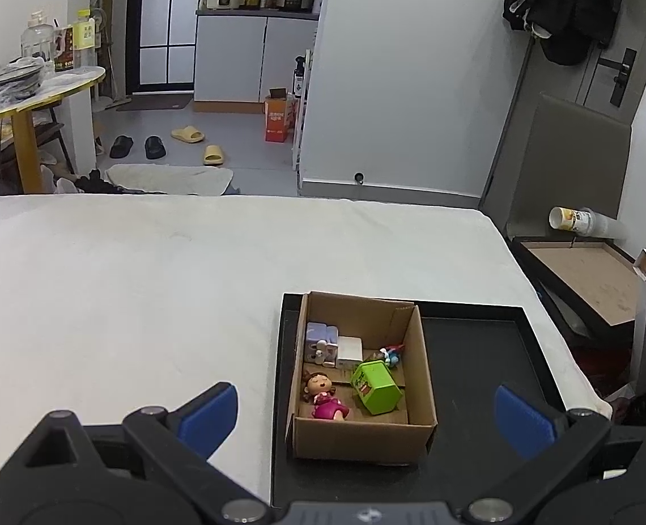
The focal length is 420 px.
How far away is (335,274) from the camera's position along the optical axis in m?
0.769

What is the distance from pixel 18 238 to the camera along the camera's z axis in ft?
2.472

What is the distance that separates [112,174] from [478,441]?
1989 millimetres

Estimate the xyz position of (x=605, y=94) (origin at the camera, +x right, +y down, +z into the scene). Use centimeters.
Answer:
(92.1, -58.1, 110.7)

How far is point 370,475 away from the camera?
0.451 meters

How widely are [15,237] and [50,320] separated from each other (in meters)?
0.323

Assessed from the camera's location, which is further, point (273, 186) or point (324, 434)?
point (273, 186)

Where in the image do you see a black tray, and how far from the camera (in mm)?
(477,378), 590 mm

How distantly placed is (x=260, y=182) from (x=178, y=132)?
2.512 feet

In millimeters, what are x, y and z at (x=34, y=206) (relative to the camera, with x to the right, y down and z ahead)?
(-714, -146, 862)

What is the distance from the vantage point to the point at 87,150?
71.79 inches

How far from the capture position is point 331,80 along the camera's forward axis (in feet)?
5.588

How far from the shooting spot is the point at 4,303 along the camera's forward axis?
1.973ft

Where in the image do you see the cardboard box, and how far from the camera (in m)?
(421, 361), 0.490 m

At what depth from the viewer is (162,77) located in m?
3.030

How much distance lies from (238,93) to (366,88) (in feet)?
4.468

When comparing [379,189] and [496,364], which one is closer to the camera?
[496,364]

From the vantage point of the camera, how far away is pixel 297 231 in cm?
87.7

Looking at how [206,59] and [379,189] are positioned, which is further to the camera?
[206,59]
